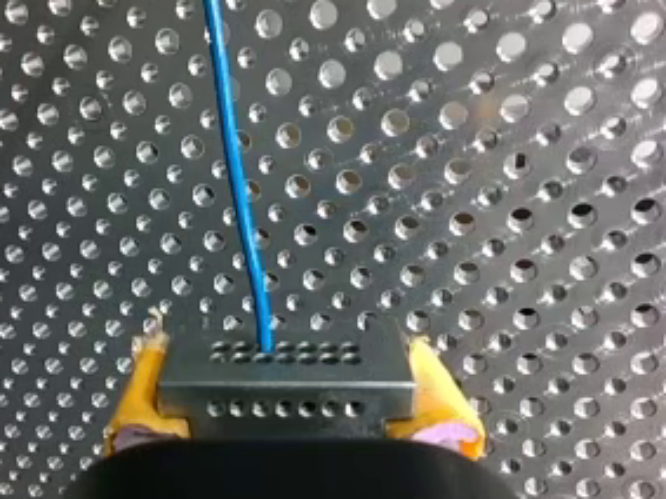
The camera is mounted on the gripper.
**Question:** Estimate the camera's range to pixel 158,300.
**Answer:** Around 30.9 centimeters.

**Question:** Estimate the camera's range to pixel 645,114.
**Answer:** Around 23.9 centimeters.

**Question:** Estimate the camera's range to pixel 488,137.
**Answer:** Around 25.3 centimeters.

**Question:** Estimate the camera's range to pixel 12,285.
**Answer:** Around 32.3 centimeters.

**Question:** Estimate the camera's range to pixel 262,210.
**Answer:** Around 28.1 centimeters.

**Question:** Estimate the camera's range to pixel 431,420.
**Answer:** Around 11.5 centimeters.

